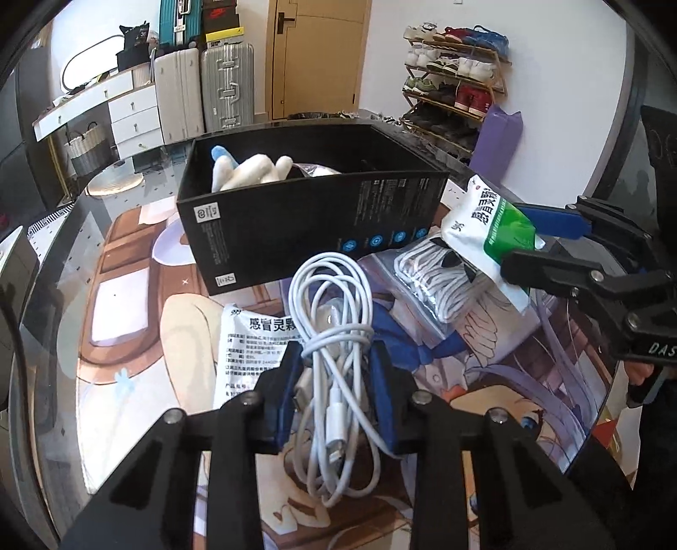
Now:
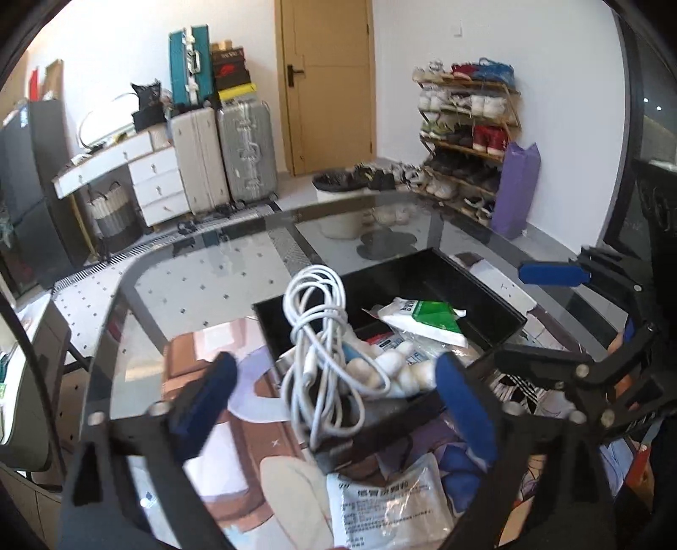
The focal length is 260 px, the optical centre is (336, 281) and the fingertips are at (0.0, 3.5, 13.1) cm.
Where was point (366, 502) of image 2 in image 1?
[259, 340]
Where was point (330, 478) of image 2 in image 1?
[226, 310]
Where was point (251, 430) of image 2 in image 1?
[167, 272]
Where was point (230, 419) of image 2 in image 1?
[151, 265]
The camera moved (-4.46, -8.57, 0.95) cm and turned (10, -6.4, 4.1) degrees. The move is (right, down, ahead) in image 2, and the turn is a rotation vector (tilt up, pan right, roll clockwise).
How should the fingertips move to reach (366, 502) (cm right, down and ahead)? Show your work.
Same point in image 1: (259, 340)
Lens distortion: too large to triangulate
Estimated depth ~ 12.3 cm
Right of the camera ~ 2.0 cm
Down from the camera ~ 14.4 cm
From the fingertips = (right, down, depth) - fingertips = (2.0, 14.4, 12.3) - (0.0, 3.5, 13.1) = (2.0, 10.9, -0.8) cm
If I closed now, would that point be between the fingertips? no
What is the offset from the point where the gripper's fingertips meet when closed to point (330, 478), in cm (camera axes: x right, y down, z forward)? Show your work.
Same point in image 1: (226, 310)
Lens distortion: too large to triangulate
Estimated depth ~ 13.7 cm
Right of the camera ~ -0.4 cm
Down from the camera ~ 13.2 cm
From the fingertips = (right, down, depth) - fingertips = (-0.4, 13.2, 13.7) - (0.0, 3.5, 13.1) = (-0.4, 9.7, 0.6) cm
If I closed now, would that point be between the fingertips? no
